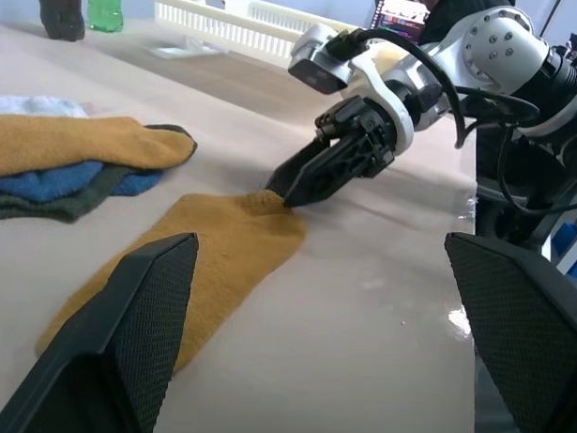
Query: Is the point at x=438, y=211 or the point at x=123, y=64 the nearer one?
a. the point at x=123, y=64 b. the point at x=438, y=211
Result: b.
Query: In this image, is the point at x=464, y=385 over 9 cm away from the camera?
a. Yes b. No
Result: a.
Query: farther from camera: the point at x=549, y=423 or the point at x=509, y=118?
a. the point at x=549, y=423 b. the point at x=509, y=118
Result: b.
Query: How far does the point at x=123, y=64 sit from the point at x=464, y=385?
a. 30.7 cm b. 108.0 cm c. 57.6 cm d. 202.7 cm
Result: c.
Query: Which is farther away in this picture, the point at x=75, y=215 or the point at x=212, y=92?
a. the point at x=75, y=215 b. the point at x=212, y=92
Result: b.
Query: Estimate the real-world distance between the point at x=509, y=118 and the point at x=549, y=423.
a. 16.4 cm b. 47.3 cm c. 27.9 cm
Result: c.
